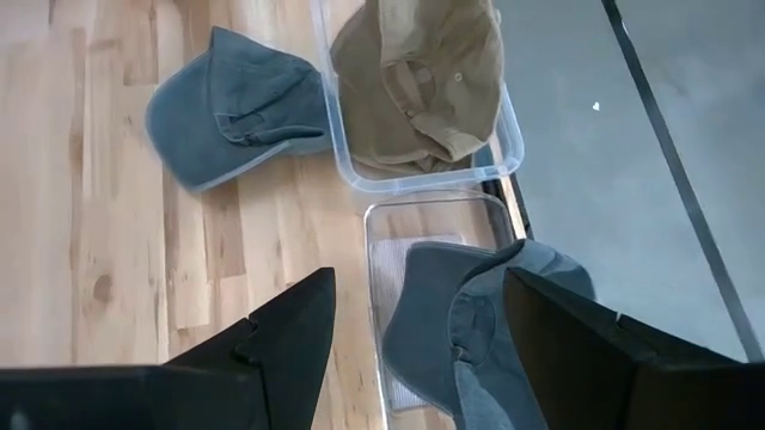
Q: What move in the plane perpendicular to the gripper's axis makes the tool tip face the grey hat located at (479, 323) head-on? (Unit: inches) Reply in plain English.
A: That's 3.4 inches to the right and 7.7 inches down.
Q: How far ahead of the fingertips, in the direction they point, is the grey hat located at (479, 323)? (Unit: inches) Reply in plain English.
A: Approx. 9.8 inches.
